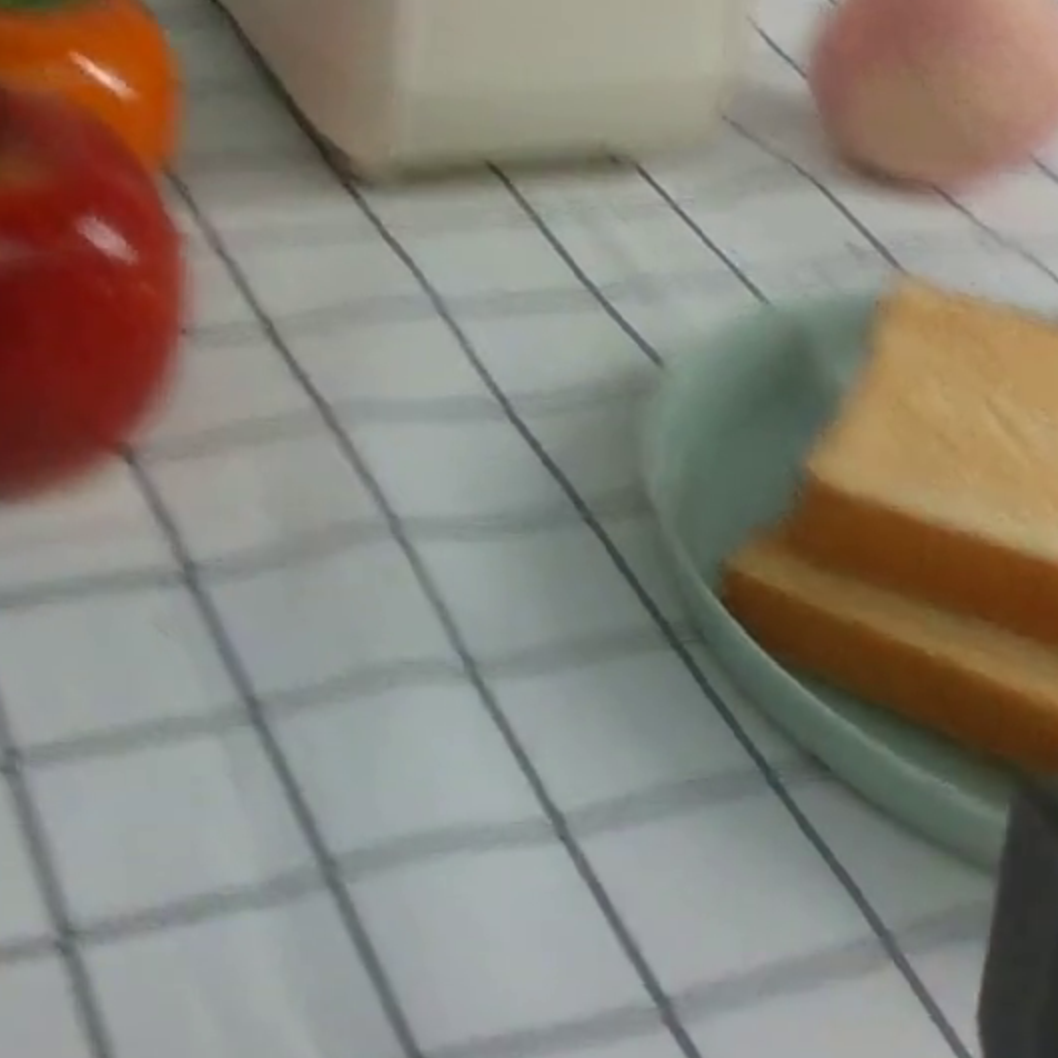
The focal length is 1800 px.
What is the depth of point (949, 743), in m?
0.368
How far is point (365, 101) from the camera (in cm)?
49.7
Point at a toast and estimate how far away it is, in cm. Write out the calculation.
Location: (987, 687)
Opposite edges: (998, 759), (1039, 642)
Apparent size = √((1039 - 998)² + (759 - 642)²) = 124 px
Real size ≈ 2.5 cm
Depth = focal length · real size / apparent size = 1800 · 2.5 / 124 = 36.3 cm
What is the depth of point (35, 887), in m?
0.315
